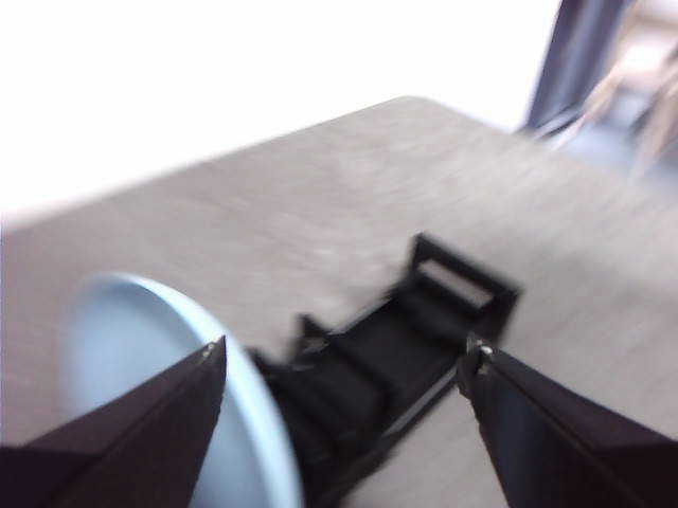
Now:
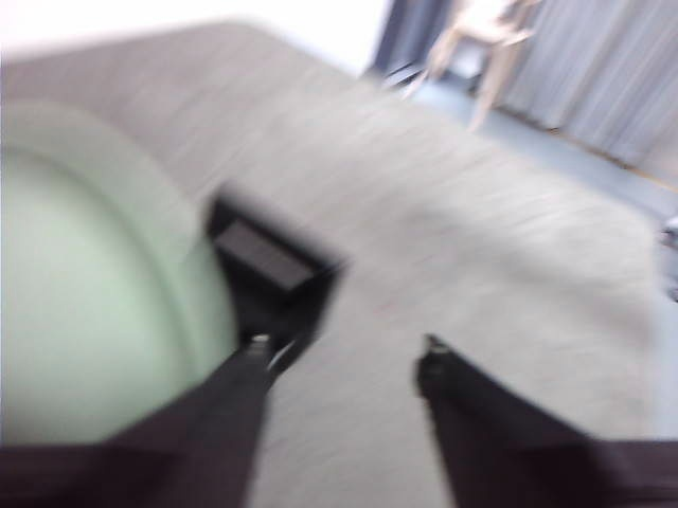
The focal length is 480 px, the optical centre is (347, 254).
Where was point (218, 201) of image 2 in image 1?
[419, 240]
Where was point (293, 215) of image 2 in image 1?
[468, 255]
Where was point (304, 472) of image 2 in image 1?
hidden
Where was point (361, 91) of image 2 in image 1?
[521, 149]
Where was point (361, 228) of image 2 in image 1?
[527, 267]
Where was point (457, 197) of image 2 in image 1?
[618, 242]
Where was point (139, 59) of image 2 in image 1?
[341, 136]
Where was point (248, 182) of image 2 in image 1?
[430, 229]
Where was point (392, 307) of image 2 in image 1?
[558, 333]
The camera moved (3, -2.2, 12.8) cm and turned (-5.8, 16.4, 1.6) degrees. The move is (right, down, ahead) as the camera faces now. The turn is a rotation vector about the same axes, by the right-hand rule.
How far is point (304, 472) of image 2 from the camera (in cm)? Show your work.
Match in image 1: hidden, so can't triangulate
Estimated depth: about 30.5 cm
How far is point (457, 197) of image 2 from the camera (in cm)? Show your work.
Match in image 1: (618, 242)
Lens distortion: small
With the camera's turn undone = (618, 242) rotated by (5.8, -16.4, -1.6) degrees = (459, 192)
Shift in y = 192 - 197 = -5 px, too small to triangulate
Estimated depth: about 61.0 cm
